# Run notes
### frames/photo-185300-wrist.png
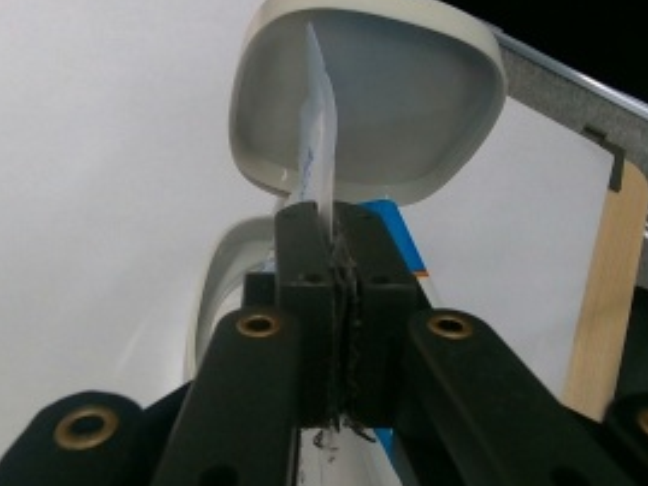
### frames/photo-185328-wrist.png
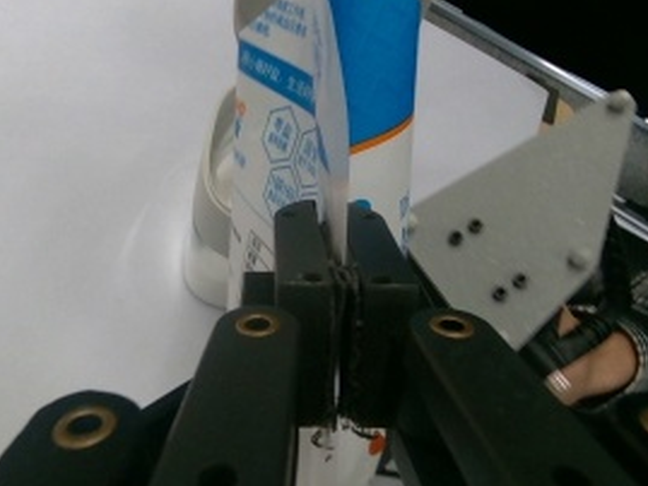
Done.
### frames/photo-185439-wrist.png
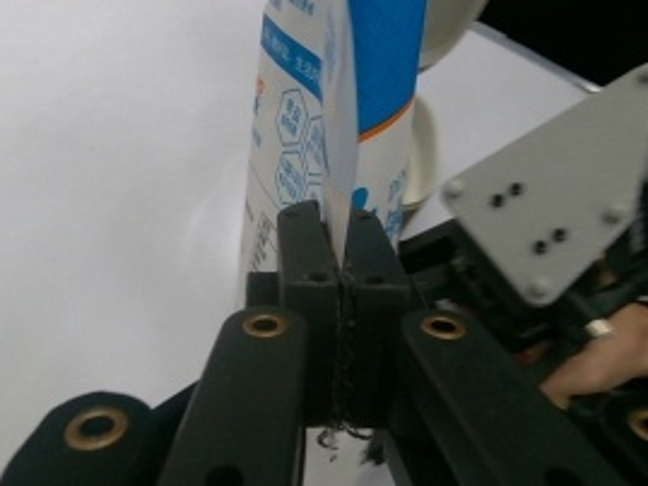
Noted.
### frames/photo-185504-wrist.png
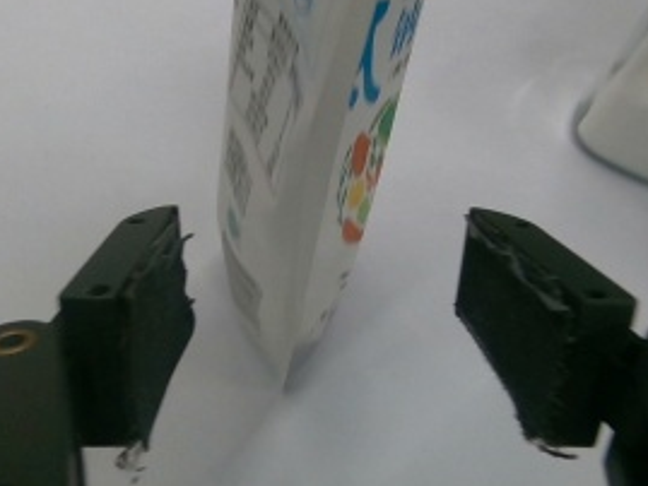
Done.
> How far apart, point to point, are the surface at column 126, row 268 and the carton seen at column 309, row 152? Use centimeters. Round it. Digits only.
5
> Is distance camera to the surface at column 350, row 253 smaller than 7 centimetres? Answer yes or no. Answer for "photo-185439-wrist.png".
no
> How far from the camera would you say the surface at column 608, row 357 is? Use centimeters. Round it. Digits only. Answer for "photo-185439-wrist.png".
23
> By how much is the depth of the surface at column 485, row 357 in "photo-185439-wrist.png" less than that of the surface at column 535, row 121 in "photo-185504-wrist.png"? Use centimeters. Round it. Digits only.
23
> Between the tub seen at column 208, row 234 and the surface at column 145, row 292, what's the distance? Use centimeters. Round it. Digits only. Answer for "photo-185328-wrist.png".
8
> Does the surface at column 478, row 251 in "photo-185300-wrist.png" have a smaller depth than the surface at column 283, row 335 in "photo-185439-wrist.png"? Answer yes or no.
no
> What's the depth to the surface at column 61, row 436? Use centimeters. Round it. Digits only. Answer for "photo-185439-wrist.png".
6
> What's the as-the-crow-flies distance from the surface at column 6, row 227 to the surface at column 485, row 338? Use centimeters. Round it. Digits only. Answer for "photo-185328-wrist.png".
27
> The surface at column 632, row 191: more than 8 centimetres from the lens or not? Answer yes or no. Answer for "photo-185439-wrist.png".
yes
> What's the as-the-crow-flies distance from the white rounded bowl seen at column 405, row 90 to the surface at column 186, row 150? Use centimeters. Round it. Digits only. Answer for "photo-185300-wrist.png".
19
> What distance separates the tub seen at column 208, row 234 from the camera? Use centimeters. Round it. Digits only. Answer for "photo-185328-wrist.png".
22
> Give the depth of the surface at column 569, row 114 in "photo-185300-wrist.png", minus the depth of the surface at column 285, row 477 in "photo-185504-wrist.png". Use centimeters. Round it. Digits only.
129
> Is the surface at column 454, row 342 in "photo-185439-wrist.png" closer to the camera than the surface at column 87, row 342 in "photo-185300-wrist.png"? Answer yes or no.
yes
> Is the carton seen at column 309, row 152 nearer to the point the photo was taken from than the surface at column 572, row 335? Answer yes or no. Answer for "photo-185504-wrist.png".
no
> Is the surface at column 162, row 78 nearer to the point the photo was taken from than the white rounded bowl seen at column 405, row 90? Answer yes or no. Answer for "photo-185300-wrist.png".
no
